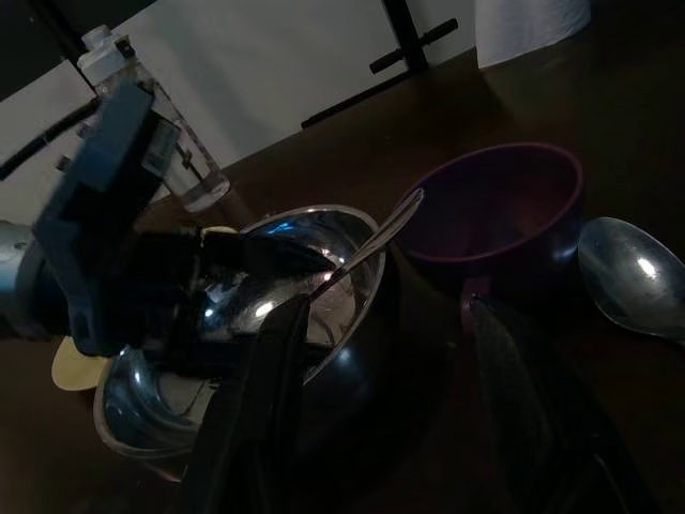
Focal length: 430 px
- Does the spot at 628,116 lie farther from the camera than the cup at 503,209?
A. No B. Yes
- B
